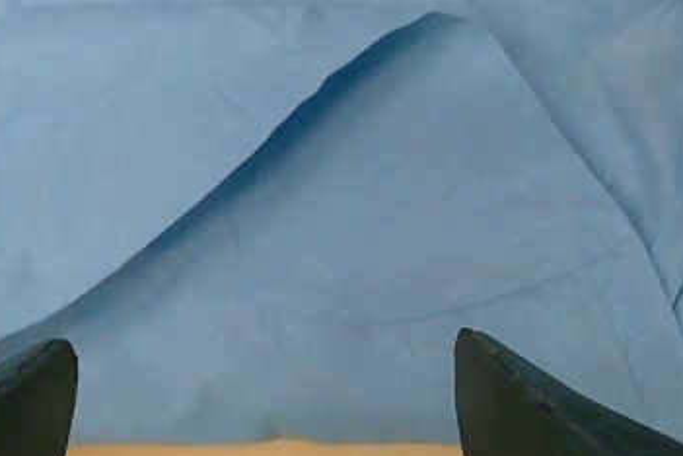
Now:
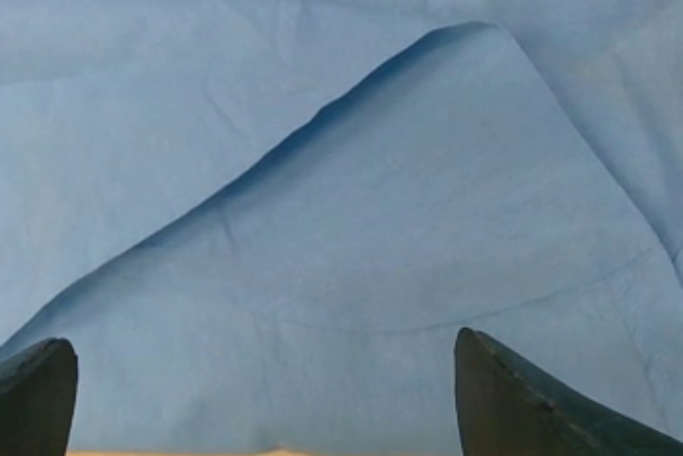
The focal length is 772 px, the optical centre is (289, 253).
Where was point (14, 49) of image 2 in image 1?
[27, 60]
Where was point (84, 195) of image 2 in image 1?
[95, 198]
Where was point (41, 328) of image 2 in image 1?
[49, 326]
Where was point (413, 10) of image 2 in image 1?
[406, 21]
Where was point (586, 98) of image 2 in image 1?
[567, 101]
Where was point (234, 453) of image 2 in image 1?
[238, 441]
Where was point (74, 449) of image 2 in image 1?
[81, 443]
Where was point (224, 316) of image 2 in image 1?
[229, 310]
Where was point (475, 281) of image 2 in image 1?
[466, 273]
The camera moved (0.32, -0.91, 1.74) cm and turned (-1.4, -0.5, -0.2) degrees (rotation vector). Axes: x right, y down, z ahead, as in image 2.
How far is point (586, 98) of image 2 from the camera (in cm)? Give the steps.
In image 1: (567, 101)
Lens distortion: small
Without the rotation = (567, 101) rotated by (1.4, 0.5, 0.2) degrees = (577, 82)
Disparity in y = 82 − 98 = -16 px
Pixels from centre = 82 − 253 = -171 px
Depth = (focal length × move down − pixels from centre × move ahead) / disparity = (772 × (-0.91) − (-171) × 1.74) / (-16) = (-702.52 − (-297.54)) / (-16) = -404.98 / (-16) = 25.3 cm
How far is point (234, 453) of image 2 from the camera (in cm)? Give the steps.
In image 1: (238, 441)
Lens distortion: small
Without the rotation = (238, 441) rotated by (1.4, 0.5, 0.2) degrees = (244, 421)
Disparity in y = 421 − 453 = -32 px
Pixels from centre = 421 − 253 = 168 px
Depth = (focal length × move down − pixels from centre × move ahead) / disparity = (772 × (-0.91) − 168 × 1.74) / (-32) = (-702.52 − 292.32) / (-32) = -994.84 / (-32) = 31.1 cm
